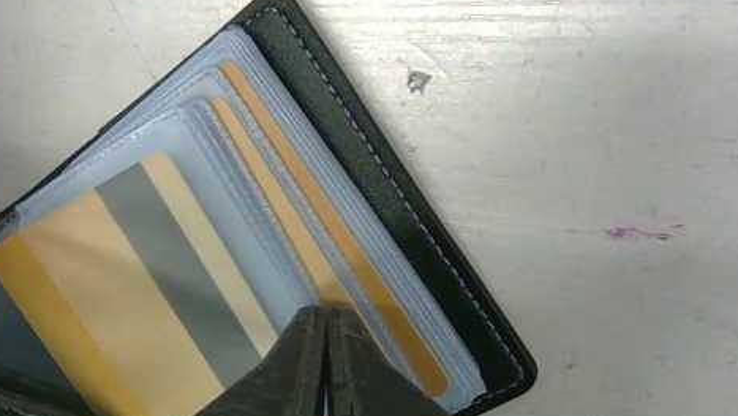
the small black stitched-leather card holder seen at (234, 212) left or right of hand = left
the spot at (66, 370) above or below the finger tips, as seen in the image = below
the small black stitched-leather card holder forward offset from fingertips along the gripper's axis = 1.9 cm
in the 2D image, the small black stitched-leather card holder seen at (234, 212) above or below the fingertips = above
